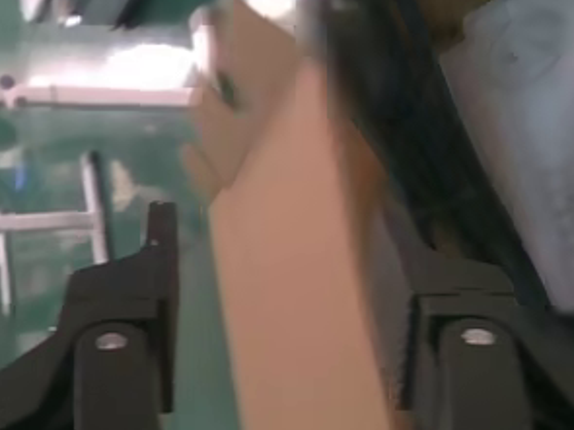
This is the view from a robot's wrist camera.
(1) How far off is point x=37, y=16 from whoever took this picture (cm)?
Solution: Looks like 231.5 centimetres.
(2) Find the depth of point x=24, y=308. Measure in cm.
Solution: Roughly 422.3 centimetres from the viewpoint.
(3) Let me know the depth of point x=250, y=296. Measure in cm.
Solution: Estimated at 44.8 centimetres.
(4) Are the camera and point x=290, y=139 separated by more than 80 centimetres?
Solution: no
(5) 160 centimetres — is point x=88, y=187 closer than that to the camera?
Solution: no
